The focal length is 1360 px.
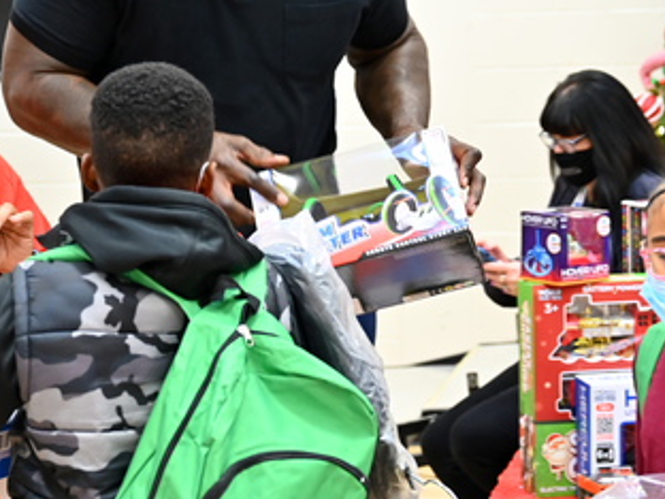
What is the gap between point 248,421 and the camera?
157cm

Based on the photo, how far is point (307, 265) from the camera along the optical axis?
6.01ft

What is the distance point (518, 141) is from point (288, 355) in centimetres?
448

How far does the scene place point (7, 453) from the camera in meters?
1.73

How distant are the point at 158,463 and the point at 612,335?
1383 millimetres

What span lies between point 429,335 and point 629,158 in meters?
2.62

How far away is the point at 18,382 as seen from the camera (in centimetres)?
160

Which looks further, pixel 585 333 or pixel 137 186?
pixel 585 333

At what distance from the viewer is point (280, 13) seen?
2.25 m

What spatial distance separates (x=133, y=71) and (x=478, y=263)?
678 millimetres

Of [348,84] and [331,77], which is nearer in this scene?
[331,77]

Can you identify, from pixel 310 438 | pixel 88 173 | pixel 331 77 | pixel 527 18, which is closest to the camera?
pixel 310 438

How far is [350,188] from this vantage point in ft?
6.77

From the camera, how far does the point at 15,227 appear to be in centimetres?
203

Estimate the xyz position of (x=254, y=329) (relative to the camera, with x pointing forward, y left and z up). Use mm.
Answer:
(1624, 93, -95)

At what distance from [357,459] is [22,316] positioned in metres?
0.43

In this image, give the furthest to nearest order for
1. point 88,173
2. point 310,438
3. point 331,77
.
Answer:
point 331,77 → point 88,173 → point 310,438

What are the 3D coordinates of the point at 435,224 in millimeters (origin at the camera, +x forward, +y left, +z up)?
(2062, -156, 37)

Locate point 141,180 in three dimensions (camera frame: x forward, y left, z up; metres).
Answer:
(1.69, 0.24, 0.09)

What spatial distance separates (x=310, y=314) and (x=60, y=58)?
718 millimetres

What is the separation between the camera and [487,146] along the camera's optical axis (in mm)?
5971

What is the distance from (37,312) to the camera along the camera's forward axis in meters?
1.59
